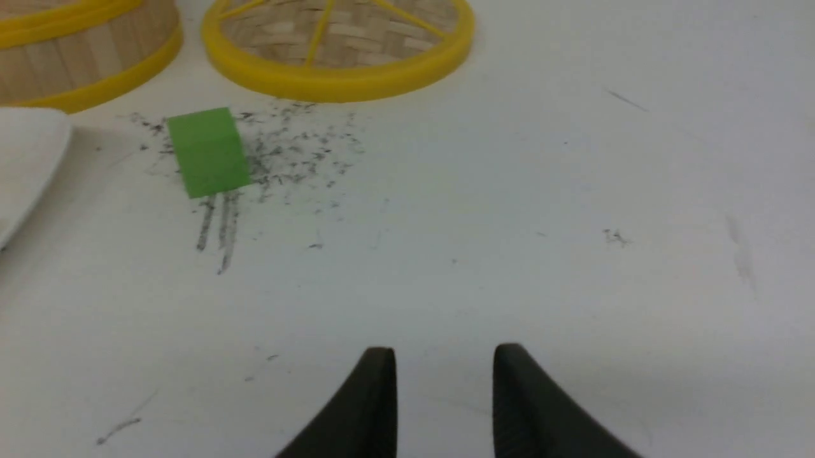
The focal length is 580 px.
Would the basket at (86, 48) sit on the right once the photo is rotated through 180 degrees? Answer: yes
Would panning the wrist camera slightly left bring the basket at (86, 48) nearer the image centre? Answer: yes
